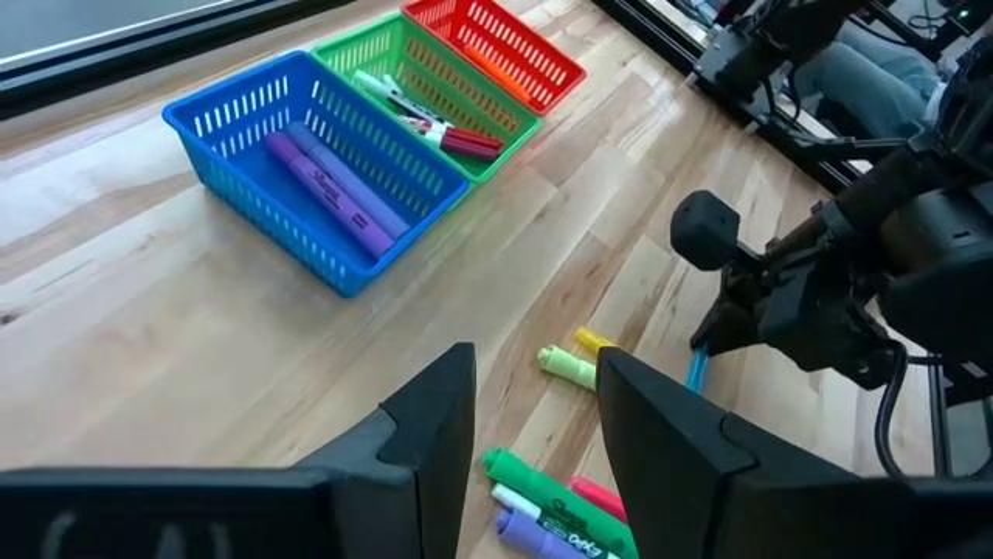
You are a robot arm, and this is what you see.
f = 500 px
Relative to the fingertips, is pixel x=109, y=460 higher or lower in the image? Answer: Pixel x=109, y=460 is lower in the image.
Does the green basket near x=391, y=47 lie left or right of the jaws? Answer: Left!
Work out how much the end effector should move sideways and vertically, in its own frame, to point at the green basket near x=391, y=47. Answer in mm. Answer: It's 104 millimetres left and 99 millimetres up.
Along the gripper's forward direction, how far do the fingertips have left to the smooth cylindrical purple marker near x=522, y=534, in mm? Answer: That'd be 122 millimetres.
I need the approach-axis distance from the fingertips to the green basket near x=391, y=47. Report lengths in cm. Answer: 37 centimetres in the pointing direction.
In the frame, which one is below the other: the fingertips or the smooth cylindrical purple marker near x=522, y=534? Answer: In the frame, the smooth cylindrical purple marker near x=522, y=534 is below the fingertips.
